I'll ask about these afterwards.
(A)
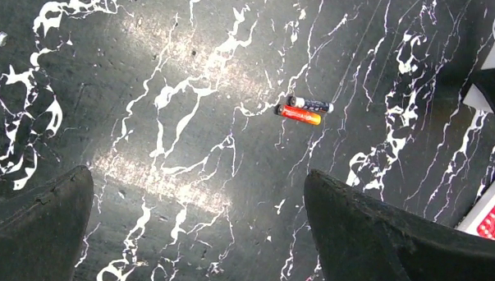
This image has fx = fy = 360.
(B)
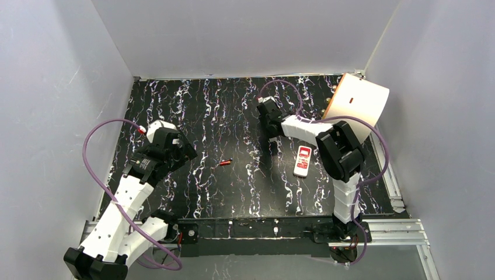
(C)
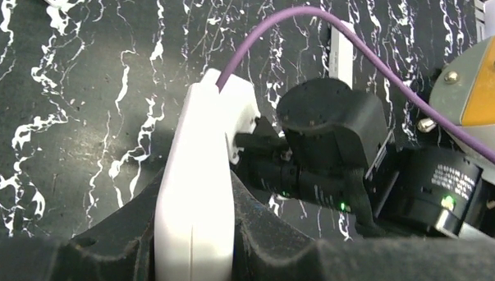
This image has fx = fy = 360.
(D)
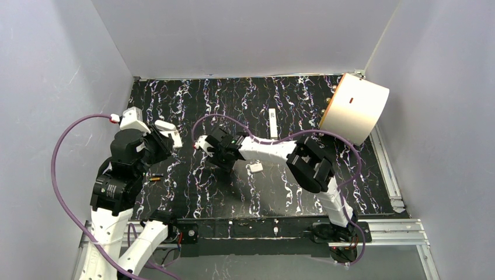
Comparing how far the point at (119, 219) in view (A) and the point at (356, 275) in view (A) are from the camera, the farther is the point at (119, 219) in view (A).
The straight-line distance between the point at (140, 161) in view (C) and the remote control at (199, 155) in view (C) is 0.338 m.
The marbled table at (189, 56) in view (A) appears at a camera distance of 0.295 m.
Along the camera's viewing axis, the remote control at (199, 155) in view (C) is 0.103 m out.
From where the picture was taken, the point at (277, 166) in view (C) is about 0.336 m away.
